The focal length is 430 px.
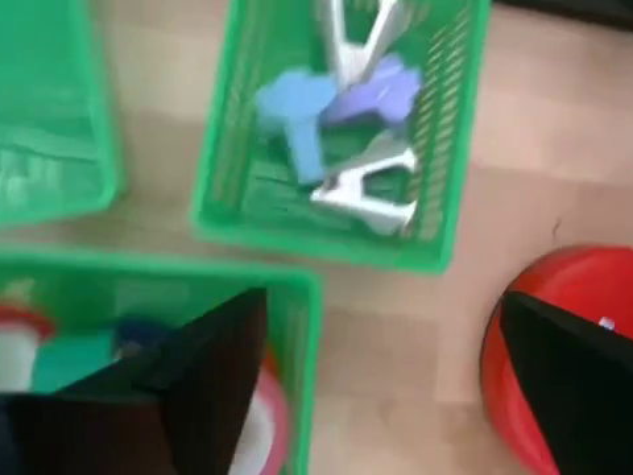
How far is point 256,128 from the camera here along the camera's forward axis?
0.237m

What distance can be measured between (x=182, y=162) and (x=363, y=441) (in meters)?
0.184

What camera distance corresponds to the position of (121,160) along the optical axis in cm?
23.0

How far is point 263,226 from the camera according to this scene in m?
0.212

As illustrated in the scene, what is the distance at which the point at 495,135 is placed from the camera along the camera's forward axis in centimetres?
25.0

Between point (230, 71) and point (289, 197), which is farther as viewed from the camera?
point (289, 197)

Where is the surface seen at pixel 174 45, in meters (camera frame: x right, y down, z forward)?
(-0.076, -0.104, 0.237)

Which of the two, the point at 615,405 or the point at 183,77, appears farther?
the point at 183,77

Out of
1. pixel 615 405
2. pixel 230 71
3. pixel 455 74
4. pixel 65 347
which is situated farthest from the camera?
pixel 455 74

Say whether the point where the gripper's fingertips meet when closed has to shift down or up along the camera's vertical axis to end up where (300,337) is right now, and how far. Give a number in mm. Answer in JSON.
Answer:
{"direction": "down", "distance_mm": 28}

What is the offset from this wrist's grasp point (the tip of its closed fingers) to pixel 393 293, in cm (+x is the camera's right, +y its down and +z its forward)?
(2.6, 1.4, 13.5)

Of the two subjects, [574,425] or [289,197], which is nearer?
[574,425]

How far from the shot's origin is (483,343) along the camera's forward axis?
247 mm

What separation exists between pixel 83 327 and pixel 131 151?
0.094 m

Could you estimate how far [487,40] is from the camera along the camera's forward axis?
0.251m

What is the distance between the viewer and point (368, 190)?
0.237 m

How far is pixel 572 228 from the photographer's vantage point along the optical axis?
0.832 feet

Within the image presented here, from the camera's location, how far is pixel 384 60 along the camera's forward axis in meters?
0.237

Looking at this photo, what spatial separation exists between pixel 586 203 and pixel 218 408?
0.262 meters

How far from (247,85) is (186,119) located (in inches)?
1.63

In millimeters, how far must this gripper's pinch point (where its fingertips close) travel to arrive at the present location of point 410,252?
98

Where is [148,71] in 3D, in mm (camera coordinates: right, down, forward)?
(-90, -89, 236)

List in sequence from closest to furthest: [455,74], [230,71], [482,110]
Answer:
[230,71], [455,74], [482,110]

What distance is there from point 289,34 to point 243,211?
0.337 ft

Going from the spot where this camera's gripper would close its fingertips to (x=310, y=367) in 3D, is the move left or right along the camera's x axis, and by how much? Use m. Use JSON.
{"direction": "left", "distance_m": 0.021}

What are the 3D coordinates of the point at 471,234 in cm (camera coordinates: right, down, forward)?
(9.2, -0.2, 24.8)

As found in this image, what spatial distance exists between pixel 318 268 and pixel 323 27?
133 millimetres
